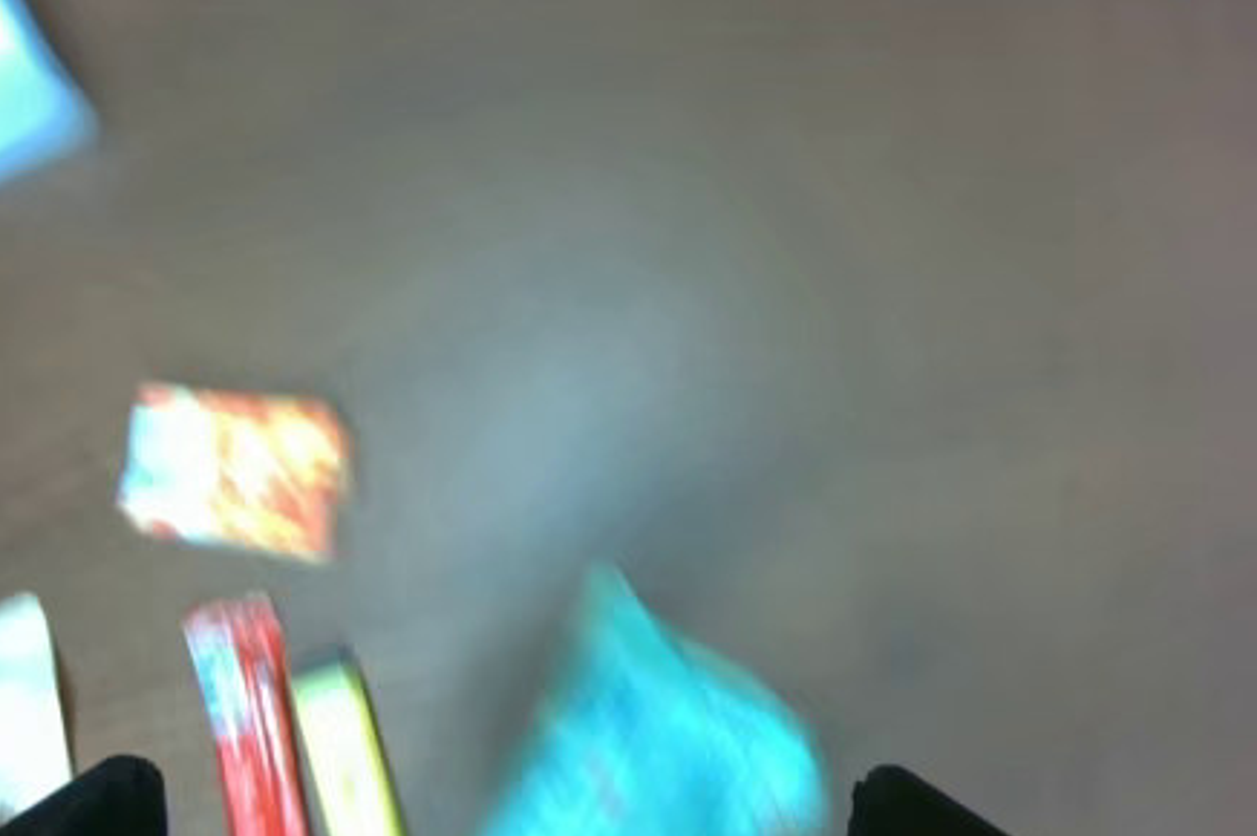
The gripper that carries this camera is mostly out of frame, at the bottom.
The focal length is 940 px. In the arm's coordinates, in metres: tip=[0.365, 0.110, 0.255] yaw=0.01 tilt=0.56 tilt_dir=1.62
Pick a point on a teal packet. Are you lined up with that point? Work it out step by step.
Teal packet: at (667, 802)
Spot straight below the gripper: (534, 649)
Offset right in the image ~ 0.036 m
Offset up in the image ~ -0.032 m
Image right, in the arm's axes = (cos(yaw), sin(yaw)) = (cos(0.01), sin(0.01)) = (1.000, 0.010)
Image up, in the arm's axes = (-sin(yaw), cos(yaw)) = (-0.010, 1.000)
Move = offset right * image right + offset up * image up = 0.036 * (1.000, 0.010) + (-0.032) * (-0.010, 1.000) = (0.036, -0.032) m
Target = tip + move = (0.365, 0.110) + (0.036, -0.032) = (0.401, 0.078) m
Length of the move = sqrt(0.036**2 + (-0.032)**2) = 0.048 m
Lined up (within 0.02 m)? 0.048 >= 0.02, so no
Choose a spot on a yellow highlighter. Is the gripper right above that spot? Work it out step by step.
Yellow highlighter: at (332, 704)
Spot straight below the gripper: (534, 649)
Offset right in the image ~ -0.077 m
Offset up in the image ~ -0.021 m
Image right, in the arm's axes = (cos(yaw), sin(yaw)) = (cos(0.01), sin(0.01)) = (1.000, 0.010)
Image up, in the arm's axes = (-sin(yaw), cos(yaw)) = (-0.010, 1.000)
Move = offset right * image right + offset up * image up = -0.077 * (1.000, 0.010) + (-0.021) * (-0.010, 1.000) = (-0.077, -0.022) m
Target = tip + move = (0.365, 0.110) + (-0.077, -0.022) = (0.288, 0.088) m
Length of the move = sqrt((-0.077)**2 + (-0.022)**2) = 0.080 m
Lined up (within 0.02 m)? 0.080 >= 0.02, so no
